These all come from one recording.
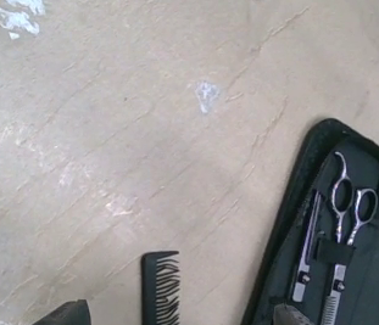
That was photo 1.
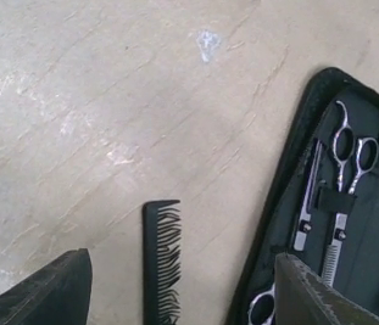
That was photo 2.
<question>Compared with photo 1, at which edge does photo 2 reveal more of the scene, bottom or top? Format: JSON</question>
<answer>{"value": "bottom"}</answer>
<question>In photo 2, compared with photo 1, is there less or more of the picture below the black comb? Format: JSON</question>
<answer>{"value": "more"}</answer>
